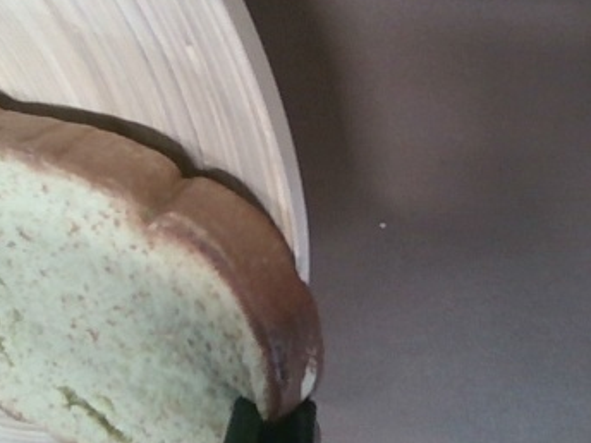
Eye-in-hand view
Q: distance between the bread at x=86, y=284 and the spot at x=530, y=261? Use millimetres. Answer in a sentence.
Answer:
It's about 112 mm.
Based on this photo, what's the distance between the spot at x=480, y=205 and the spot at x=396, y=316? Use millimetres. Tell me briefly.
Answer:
About 48 mm.
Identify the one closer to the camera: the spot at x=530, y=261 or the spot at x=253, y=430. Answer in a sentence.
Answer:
The spot at x=253, y=430 sits closer.
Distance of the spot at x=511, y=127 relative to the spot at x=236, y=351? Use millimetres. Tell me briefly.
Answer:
Best guess: 82 mm.
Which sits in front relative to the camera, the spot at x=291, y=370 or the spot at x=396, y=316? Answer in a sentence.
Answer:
The spot at x=291, y=370 sits closer.
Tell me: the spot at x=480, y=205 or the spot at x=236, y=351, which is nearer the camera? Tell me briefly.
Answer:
the spot at x=236, y=351
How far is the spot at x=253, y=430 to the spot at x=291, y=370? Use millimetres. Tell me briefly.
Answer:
~15 mm
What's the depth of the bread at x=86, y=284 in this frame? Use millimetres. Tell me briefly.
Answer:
159 mm from the camera.
